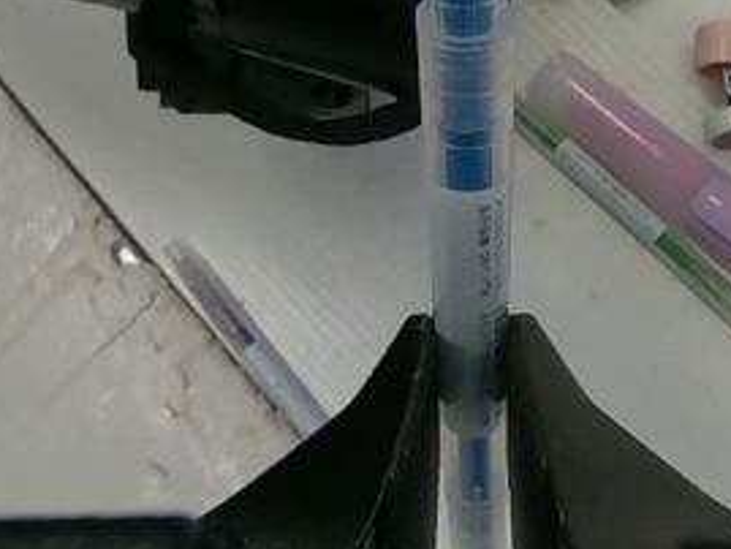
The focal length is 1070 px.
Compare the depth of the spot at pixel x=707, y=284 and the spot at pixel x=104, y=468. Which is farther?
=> the spot at pixel x=104, y=468
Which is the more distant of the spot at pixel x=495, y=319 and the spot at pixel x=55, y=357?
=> the spot at pixel x=55, y=357
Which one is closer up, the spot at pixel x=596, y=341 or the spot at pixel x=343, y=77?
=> the spot at pixel x=343, y=77
